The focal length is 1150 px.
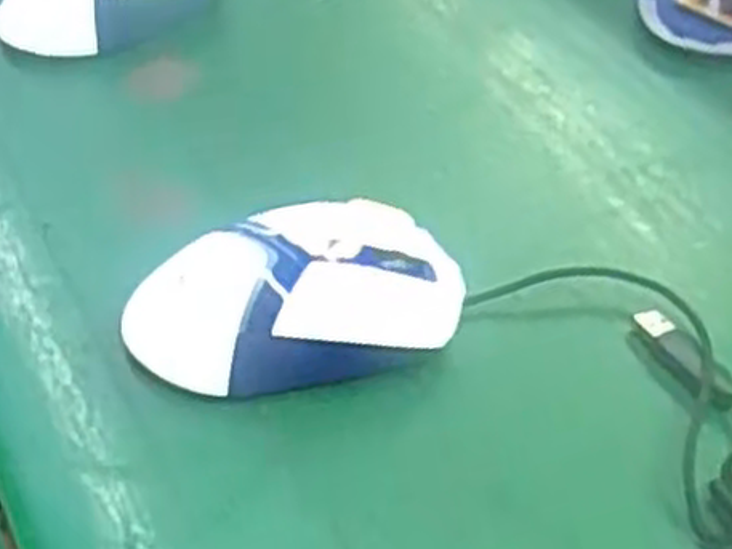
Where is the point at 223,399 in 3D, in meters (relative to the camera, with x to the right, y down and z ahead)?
(-0.051, 0.045, 0.409)

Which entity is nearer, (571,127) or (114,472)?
(114,472)

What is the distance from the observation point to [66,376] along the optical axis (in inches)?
16.47

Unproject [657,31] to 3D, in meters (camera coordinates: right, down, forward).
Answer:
(0.150, -0.126, 0.611)

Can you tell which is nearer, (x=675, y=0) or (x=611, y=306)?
(x=611, y=306)

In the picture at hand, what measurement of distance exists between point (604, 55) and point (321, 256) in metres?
0.250

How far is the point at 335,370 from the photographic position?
1.351ft

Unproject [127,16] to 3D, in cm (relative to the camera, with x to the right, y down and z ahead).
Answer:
(-12.1, -13.1, 58.0)

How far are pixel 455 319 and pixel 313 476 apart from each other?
87mm

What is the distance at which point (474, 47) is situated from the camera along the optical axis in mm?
596

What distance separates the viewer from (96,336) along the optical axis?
1.398ft

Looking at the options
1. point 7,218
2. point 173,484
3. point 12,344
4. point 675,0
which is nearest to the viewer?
point 173,484

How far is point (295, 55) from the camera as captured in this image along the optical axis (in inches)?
23.80

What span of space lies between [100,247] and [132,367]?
6.5cm

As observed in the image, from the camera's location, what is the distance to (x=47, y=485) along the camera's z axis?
382 mm

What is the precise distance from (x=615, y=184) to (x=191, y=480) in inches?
9.58

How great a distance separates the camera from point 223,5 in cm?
61.6

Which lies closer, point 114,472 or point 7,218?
point 114,472

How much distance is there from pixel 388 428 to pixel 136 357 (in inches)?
3.74

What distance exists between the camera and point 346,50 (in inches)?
23.81

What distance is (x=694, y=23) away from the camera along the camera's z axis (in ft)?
2.010

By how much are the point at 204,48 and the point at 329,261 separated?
0.743 feet

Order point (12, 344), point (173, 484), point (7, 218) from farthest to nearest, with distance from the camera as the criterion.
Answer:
point (7, 218) → point (12, 344) → point (173, 484)
